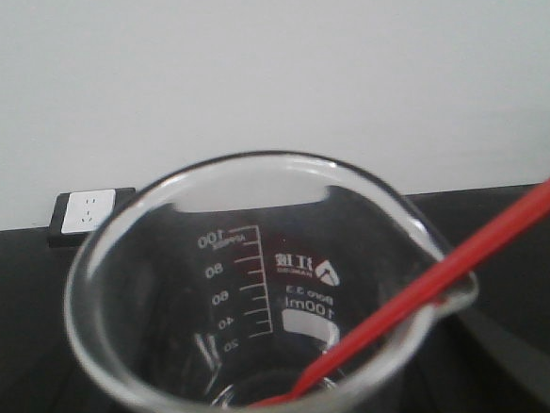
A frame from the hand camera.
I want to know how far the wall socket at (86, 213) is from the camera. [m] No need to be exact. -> 0.86 metres
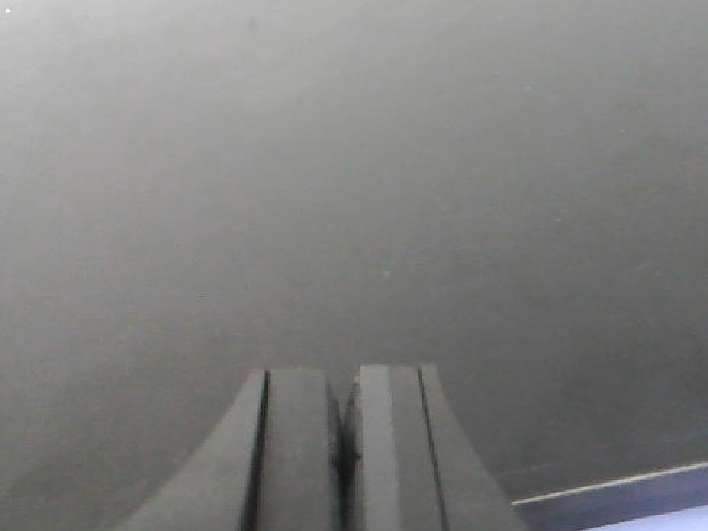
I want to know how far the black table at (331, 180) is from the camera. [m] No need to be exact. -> 0.37 metres
